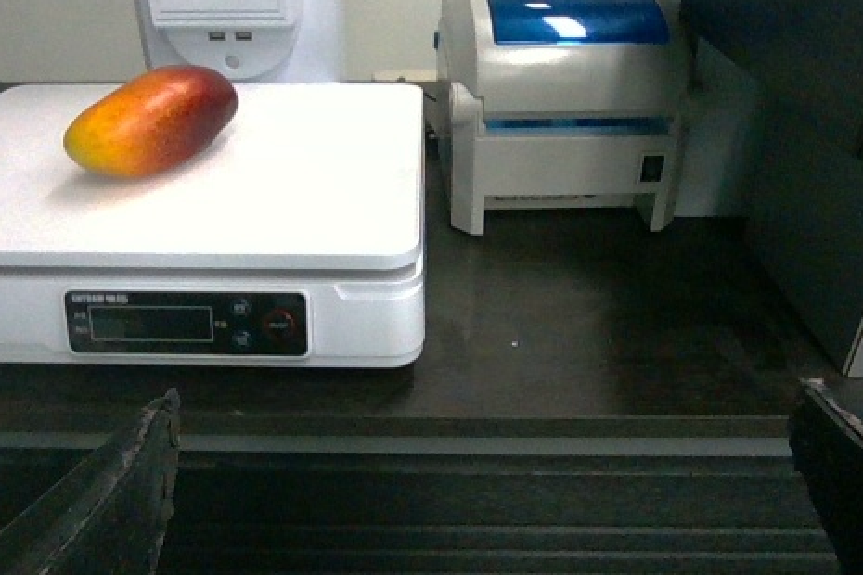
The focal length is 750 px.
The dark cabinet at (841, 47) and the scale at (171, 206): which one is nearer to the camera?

Comparing how far the dark cabinet at (841, 47) and the scale at (171, 206) are from the camera, the nearer is the dark cabinet.

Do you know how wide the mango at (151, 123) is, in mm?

The true width of the mango at (151, 123) is 60 mm.

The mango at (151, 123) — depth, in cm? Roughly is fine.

In camera coordinates, the mango at (151, 123) has a depth of 45 cm.

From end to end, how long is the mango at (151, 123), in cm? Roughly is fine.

The estimated length of the mango at (151, 123) is 11 cm.

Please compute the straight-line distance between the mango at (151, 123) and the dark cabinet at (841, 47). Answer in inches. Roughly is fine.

Taking depth into account, the mango at (151, 123) and the dark cabinet at (841, 47) are 14 in apart.

